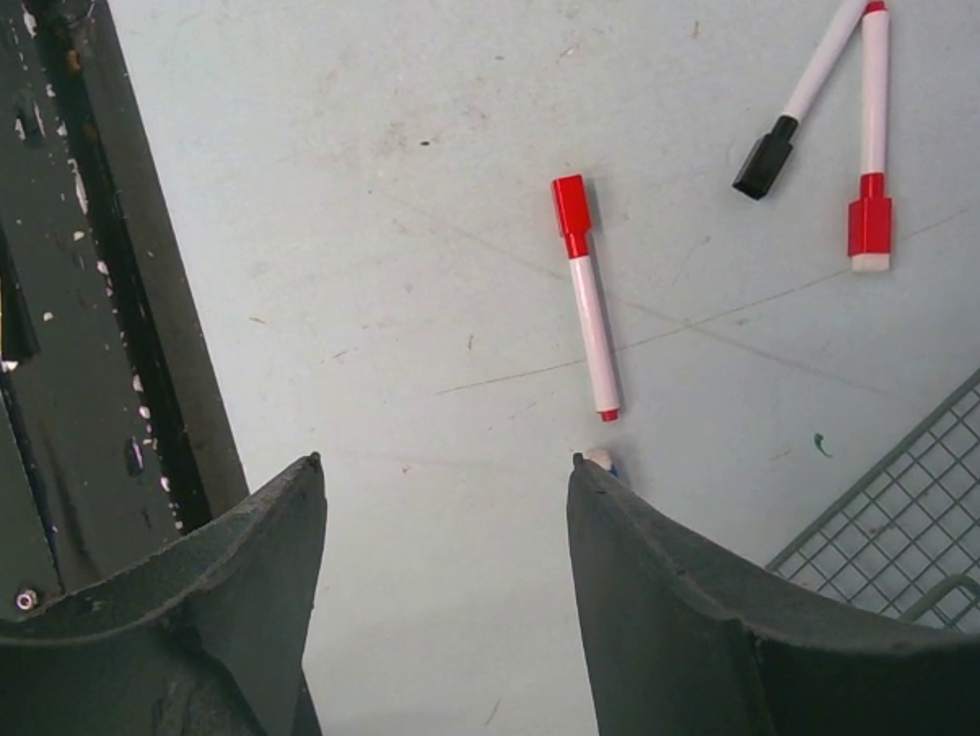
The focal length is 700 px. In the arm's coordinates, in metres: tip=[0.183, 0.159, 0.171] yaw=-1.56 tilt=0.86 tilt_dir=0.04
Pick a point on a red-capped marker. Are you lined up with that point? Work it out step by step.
Red-capped marker: at (568, 188)
Going straight down, the gripper lands at: (457, 415)
Offset right in the picture ~ 0.047 m
Offset up in the picture ~ 0.096 m
Picture right, in the arm's axes = (cos(yaw), sin(yaw)) = (cos(-1.56), sin(-1.56)) = (0.011, -1.000)
Picture up, in the arm's axes = (-sin(yaw), cos(yaw)) = (1.000, 0.011)
Move = offset right * picture right + offset up * picture up = 0.047 * (0.011, -1.000) + 0.096 * (1.000, 0.011) = (0.097, -0.046) m
Target = tip + move = (0.183, 0.159) + (0.097, -0.046) = (0.280, 0.113) m
Distance to move = sqrt(0.097**2 + (-0.046)**2) = 0.107 m
Lined up (within 0.02 m)? 0.107 >= 0.02, so no
